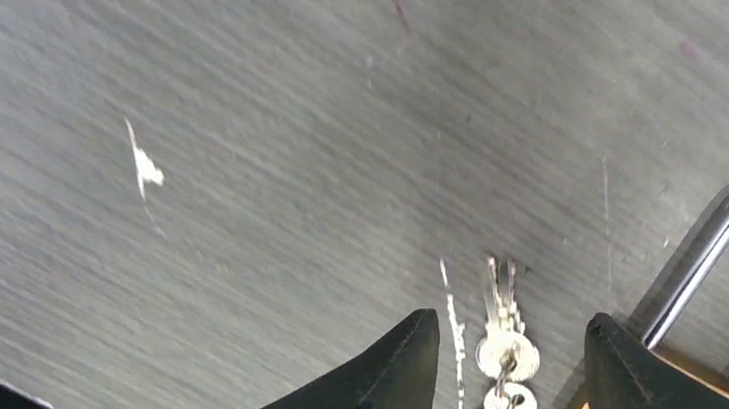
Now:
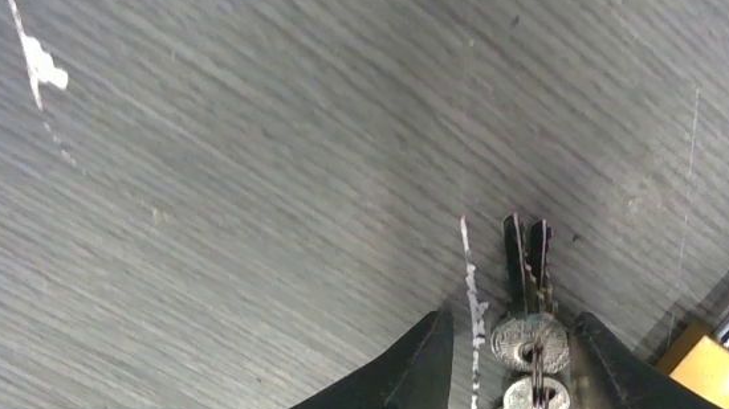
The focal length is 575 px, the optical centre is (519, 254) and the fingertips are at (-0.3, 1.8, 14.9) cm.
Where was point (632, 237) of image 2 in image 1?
[570, 268]
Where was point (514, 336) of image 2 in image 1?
[493, 351]
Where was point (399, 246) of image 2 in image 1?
[396, 284]
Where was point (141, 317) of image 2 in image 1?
[205, 348]
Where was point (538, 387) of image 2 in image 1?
[510, 392]
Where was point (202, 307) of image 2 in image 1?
[250, 338]
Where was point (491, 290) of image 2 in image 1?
[467, 314]
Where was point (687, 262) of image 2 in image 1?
[615, 285]
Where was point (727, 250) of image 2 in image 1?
[644, 274]
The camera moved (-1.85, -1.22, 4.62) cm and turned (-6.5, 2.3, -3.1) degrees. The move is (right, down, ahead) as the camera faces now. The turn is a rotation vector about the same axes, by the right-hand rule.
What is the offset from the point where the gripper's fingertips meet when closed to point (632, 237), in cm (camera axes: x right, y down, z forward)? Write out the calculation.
Same point in image 1: (570, 268)
Lens distortion: small
With the camera's turn undone = (570, 268) rotated by (6.5, -2.3, 3.1) degrees = (548, 205)
Parallax in x = 548 - 632 = -84 px
Pixels from centre = 548 - 519 = 29 px
Depth = (focal length × move right - pixels from centre × move ahead) / parallax = (575 × (-1.85) - 29 × 4.62) / (-84) = (-1063.75 - 133.98) / (-84) = -1197.73 / (-84) = 14.3 cm
Right of the camera = (x - centre x) × depth / focal length = (632 - 519) × 14.3 / 575 = 2.8 cm
Down from the camera = (y - centre y) × depth / focal length = (237 - 254) × 14.3 / 575 = -0.4 cm
From the fingertips = (right, down, depth) - fingertips = (2.8, -0.4, 14.3) - (-0.3, 1.8, 14.9) = (3.1, -2.2, -0.6) cm
If I closed now, would that point be between the fingertips? no
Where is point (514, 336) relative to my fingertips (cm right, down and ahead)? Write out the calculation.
Same point in image 1: (493, 351)
Lens distortion: small
With the camera's turn undone = (493, 351) rotated by (6.5, -2.3, 3.1) degrees = (467, 283)
Parallax in y = 283 - 336 = -53 px
Pixels from centre = 283 - 254 = 29 px
Depth = (focal length × move down - pixels from centre × move ahead) / parallax = (575 × (-1.22) - 29 × 4.62) / (-53) = (-701.5 - 133.98) / (-53) = -835.48 / (-53) = 15.8 cm
Right of the camera = (x - centre x) × depth / focal length = (514 - 519) × 15.8 / 575 = -0.1 cm
Down from the camera = (y - centre y) × depth / focal length = (336 - 254) × 15.8 / 575 = 2.3 cm
From the fingertips = (right, down, depth) - fingertips = (-0.1, 2.3, 15.8) - (-0.3, 1.8, 14.9) = (0.2, 0.5, 0.9) cm
If I closed now, would that point be between the fingertips? yes
